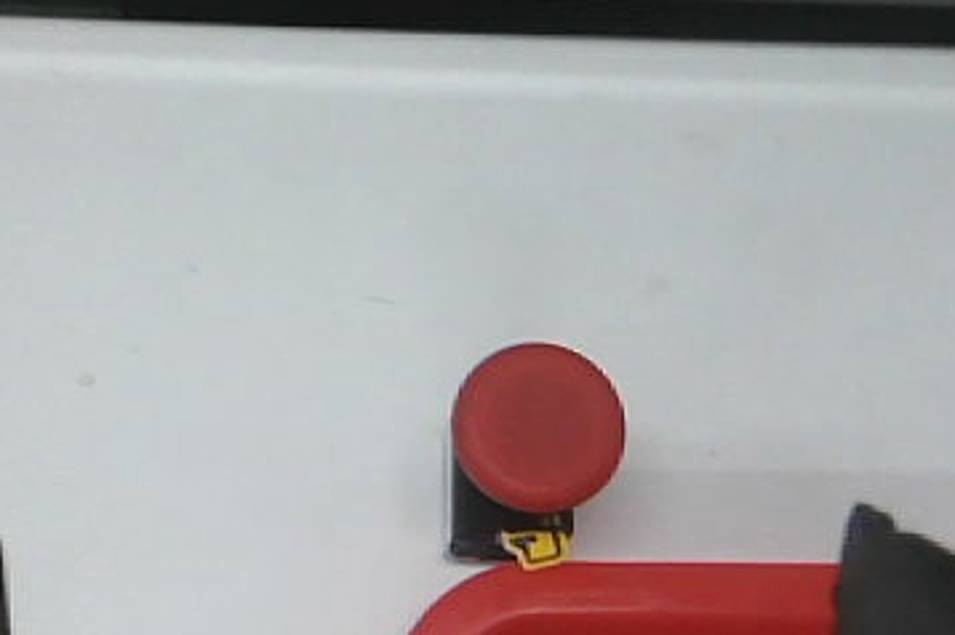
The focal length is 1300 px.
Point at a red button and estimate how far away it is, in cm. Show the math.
Pixel: (537, 417)
Edges: (454, 426), (622, 426)
Span in the image = 622 - 454 = 168 px
Actual span: about 3.7 cm
Depth = focal length * actual span / span in the image = 1300 * 3.7 / 168 = 28.6 cm
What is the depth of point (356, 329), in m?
0.372
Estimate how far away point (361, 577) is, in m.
0.344
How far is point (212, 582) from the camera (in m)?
0.342
